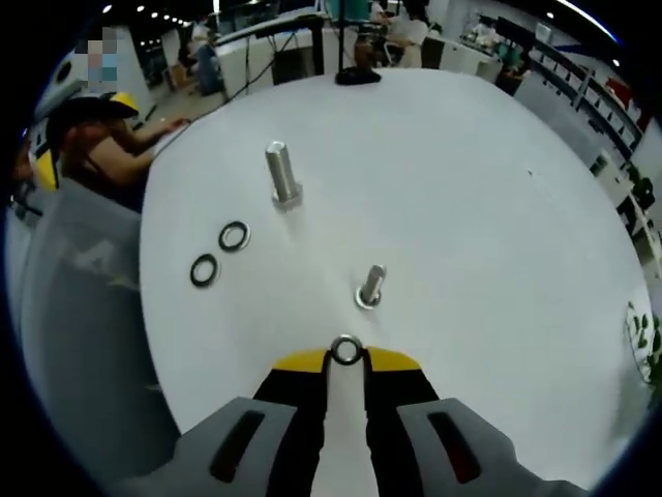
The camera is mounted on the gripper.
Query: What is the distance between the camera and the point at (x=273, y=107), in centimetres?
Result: The point at (x=273, y=107) lies at roughly 33.3 centimetres from the camera.
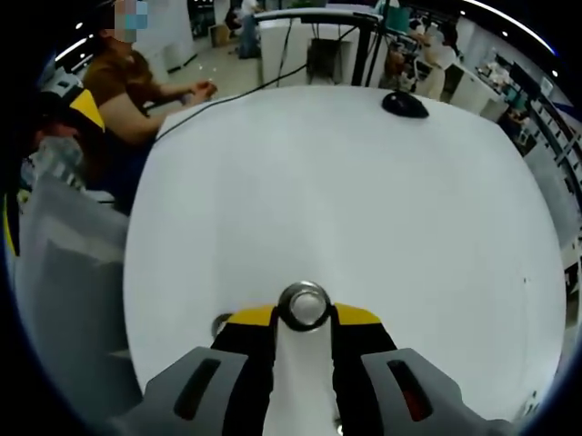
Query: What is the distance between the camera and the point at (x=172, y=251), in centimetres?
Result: The point at (x=172, y=251) lies at roughly 17.1 centimetres from the camera.
